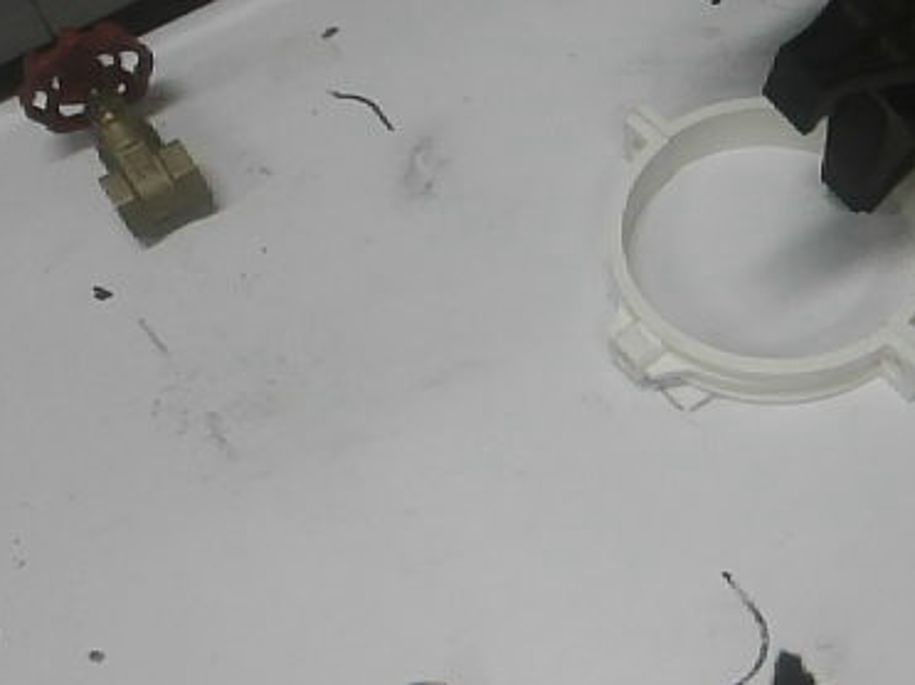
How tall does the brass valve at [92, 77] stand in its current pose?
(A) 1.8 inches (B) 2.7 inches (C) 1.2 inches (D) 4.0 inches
A
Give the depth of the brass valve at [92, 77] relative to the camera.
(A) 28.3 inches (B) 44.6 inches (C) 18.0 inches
C
